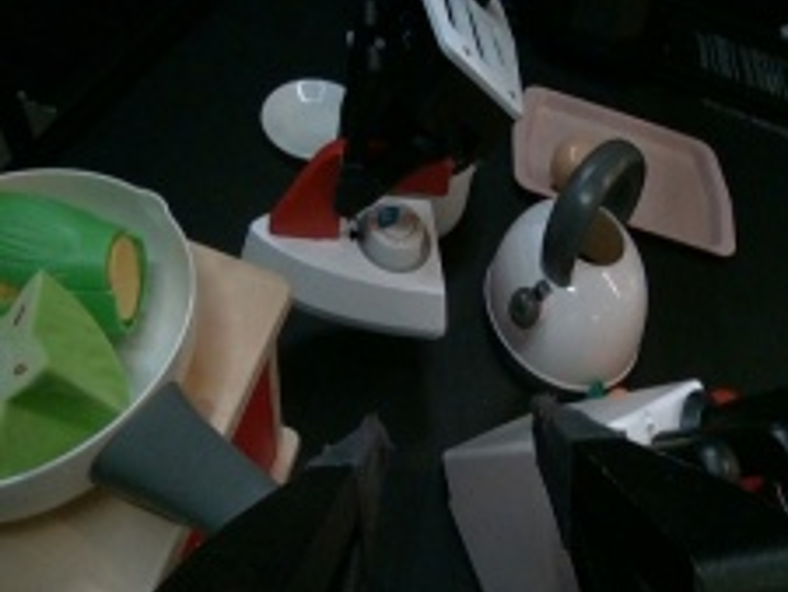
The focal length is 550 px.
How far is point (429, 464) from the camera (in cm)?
36.3
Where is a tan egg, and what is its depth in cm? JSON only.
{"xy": [572, 148], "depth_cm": 51.4}
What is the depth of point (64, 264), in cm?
21.2
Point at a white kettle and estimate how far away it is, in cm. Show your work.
Pixel: (565, 285)
Opposite edges: (491, 269), (641, 264)
Span in the image = sqrt((641 - 491)**2 + (269 - 264)**2) = 150 px
Real span ~ 10.7 cm
Distance = focal length * real span / span in the image = 550 * 10.7 / 150 = 39.2 cm
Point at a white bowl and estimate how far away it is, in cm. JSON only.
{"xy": [155, 334], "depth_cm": 23.3}
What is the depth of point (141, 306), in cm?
23.4
